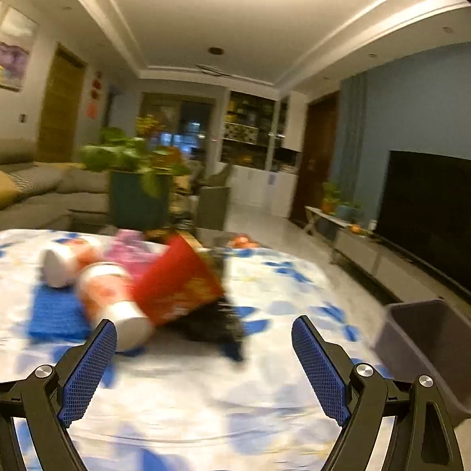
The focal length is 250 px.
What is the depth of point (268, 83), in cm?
386.1
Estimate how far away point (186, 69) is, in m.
3.738
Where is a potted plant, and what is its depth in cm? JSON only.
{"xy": [143, 170], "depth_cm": 54.7}
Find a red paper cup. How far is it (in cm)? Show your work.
Position in the image: (179, 282)
Edges: (139, 307), (209, 258)
Apparent size = √((209 − 139)² + (307 − 258)²) = 85 px
Physical size ≈ 8.4 cm
Distance = focal length × physical size / apparent size = 250 × 8.4 / 85 = 24.7 cm
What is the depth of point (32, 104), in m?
1.696
